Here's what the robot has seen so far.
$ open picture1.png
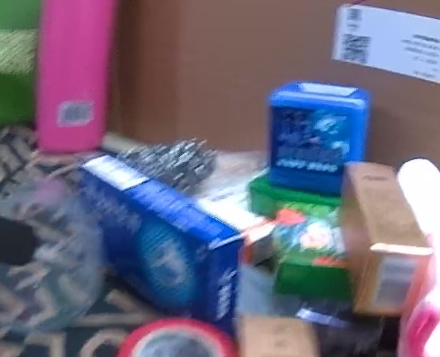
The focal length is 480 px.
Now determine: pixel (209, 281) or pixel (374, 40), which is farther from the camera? pixel (374, 40)
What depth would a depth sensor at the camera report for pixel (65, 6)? around 37.7 cm
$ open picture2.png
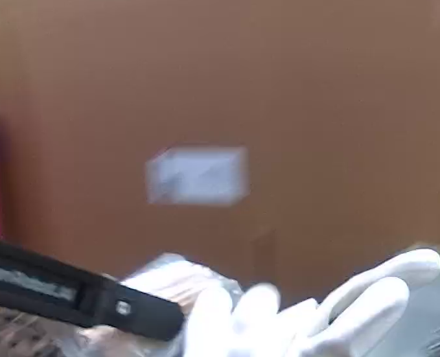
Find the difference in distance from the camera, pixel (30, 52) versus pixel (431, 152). around 14.8 cm
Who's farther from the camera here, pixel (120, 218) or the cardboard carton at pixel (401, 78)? pixel (120, 218)
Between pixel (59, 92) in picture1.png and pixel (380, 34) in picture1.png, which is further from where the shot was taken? pixel (59, 92) in picture1.png
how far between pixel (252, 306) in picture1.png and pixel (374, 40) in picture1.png around 18.6 cm
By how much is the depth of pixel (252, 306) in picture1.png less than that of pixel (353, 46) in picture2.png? 10.2 cm
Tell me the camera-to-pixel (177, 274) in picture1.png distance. around 21.2 cm
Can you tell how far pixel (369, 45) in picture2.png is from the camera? around 32.8 cm
